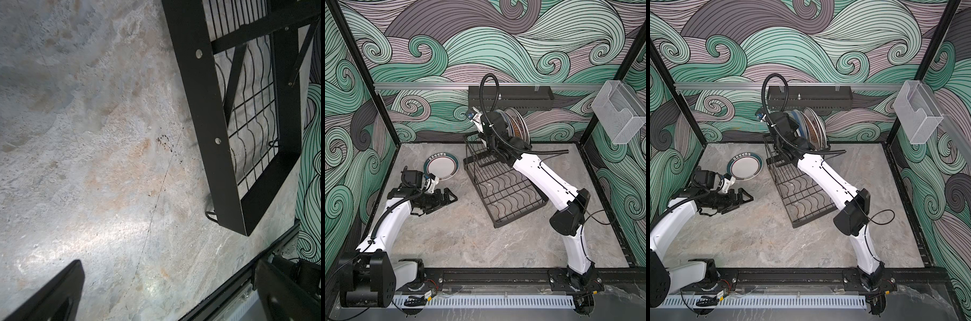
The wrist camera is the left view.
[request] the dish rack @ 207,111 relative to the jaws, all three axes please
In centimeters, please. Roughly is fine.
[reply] You'd move 5 centimeters to the right, 4 centimeters up and 16 centimeters forward.
